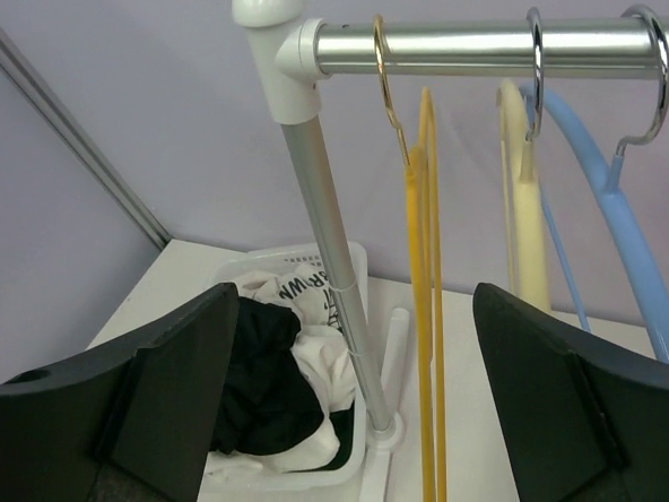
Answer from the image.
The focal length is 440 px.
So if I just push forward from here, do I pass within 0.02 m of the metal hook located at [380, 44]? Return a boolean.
False
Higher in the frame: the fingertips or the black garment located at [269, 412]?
The fingertips.
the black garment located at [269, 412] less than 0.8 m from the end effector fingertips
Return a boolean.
True
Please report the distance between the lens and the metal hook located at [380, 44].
0.170 m.
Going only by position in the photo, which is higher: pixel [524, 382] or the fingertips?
The fingertips.
